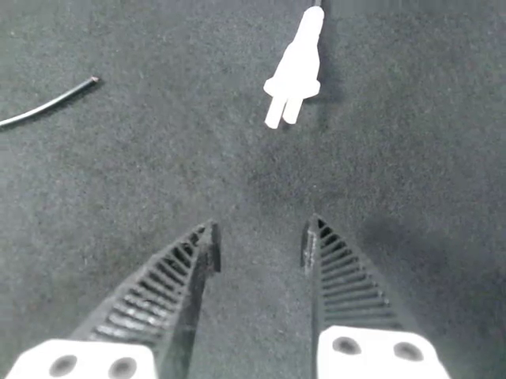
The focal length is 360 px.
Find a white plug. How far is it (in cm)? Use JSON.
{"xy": [294, 83], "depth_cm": 14.6}
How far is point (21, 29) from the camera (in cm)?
18.0
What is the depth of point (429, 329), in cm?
13.9
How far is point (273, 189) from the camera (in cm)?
15.4
